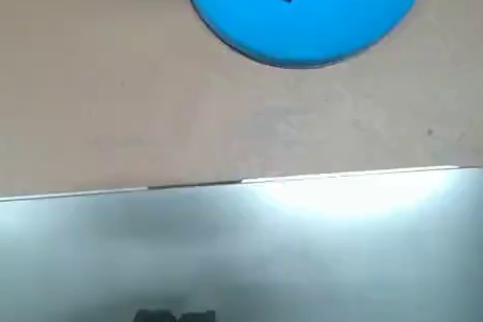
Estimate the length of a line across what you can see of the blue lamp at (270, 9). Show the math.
Actual size ≈ 11.6 cm
Edge pixels: (195, 9), (409, 9)
Size in pixels = 409 − 195 = 214 px
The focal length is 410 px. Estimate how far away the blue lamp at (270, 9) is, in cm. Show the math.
Distance = focal length × actual size / size in pixels = 410 × 11.6 / 214 = 22.2 cm
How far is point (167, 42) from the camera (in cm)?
23.5
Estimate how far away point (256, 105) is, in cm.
23.4
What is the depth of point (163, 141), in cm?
23.9
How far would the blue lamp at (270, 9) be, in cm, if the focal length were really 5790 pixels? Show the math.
Distance = focal length × actual size / size in pixels = 5790 × 11.6 / 214 = 313.9 cm
